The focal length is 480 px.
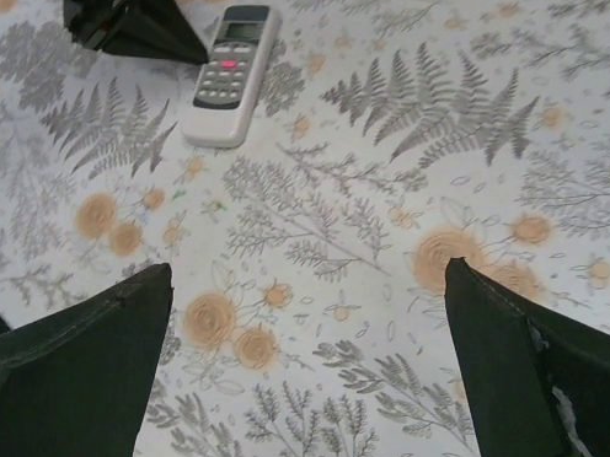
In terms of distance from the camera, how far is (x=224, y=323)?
347 millimetres

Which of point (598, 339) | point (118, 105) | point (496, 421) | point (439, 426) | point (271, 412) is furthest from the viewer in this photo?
point (118, 105)

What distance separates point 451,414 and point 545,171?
16.5 centimetres

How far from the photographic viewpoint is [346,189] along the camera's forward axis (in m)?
0.349

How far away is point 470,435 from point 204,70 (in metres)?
0.338

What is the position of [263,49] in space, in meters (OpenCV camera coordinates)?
(-0.034, -0.150, 0.400)

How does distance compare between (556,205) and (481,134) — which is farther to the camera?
(481,134)

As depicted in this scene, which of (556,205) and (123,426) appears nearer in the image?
(123,426)

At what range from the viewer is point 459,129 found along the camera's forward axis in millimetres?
336

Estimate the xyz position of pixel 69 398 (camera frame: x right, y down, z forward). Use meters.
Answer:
(-0.042, 0.031, 0.088)

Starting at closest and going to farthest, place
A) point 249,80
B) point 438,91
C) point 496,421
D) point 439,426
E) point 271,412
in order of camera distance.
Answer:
point 496,421 < point 439,426 < point 271,412 < point 438,91 < point 249,80

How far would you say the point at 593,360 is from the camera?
2.96 inches

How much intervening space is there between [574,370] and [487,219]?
9.83 inches

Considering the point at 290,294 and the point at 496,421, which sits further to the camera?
the point at 290,294

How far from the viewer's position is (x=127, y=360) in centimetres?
11.4

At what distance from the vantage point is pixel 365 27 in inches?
15.20

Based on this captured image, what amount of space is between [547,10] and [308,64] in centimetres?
18.4

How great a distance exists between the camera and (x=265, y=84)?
399mm

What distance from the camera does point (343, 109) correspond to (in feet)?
1.212

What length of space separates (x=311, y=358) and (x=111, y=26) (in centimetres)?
27.5

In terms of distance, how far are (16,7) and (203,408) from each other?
0.498m

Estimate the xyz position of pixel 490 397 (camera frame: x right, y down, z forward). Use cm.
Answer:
(4.3, 3.9, 11.3)

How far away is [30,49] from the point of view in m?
0.508
